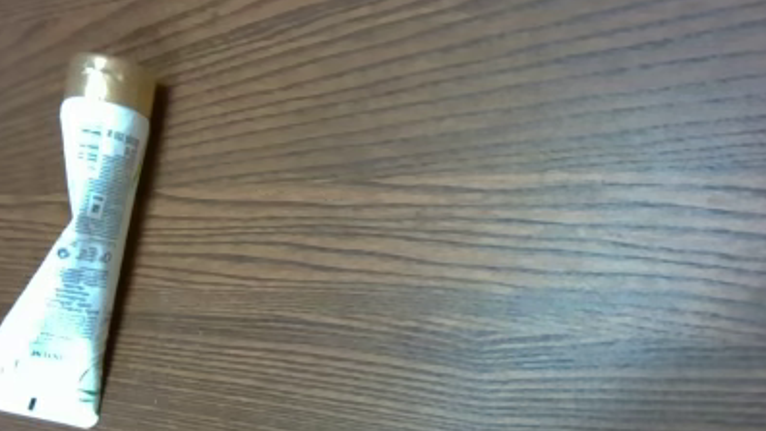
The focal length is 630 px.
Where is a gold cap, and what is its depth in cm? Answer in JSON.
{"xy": [107, 78], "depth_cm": 33.4}
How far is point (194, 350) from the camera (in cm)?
35.6
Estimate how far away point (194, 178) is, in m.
0.362
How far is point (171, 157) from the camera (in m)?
0.369
